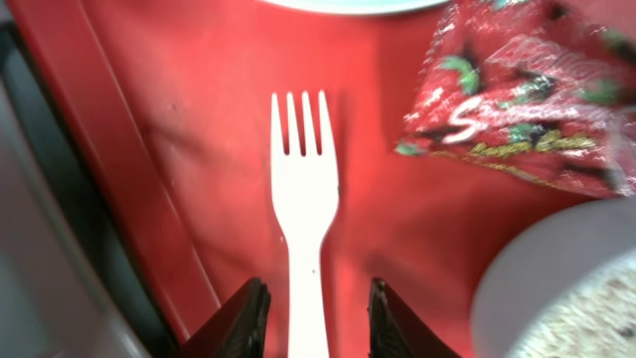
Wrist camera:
Operator: For alignment with the shiny red wrapper at (524, 107), is a rightward move of the end effector required?
1: No
2: Yes
Robot: 2
Operator: Going by the picture from the wrist, should the gripper shift up or shift down to point at the shiny red wrapper at (524, 107)?
1: up
2: down
Robot: 1
Operator: In the wrist image, what vertical offset does the white plastic utensil at (303, 173) have from the end effector's pointing axis?
1: down by 21 millimeters
2: up by 21 millimeters
Robot: 2
Operator: What's the remaining forward stroke to the shiny red wrapper at (524, 107)?
1: 30 millimeters
2: 64 millimeters
3: 137 millimeters
Robot: 1
Operator: Give the horizontal offset in the image from the fingertips to the white plastic utensil at (303, 173). In mm, please.
Robot: left by 5 millimeters
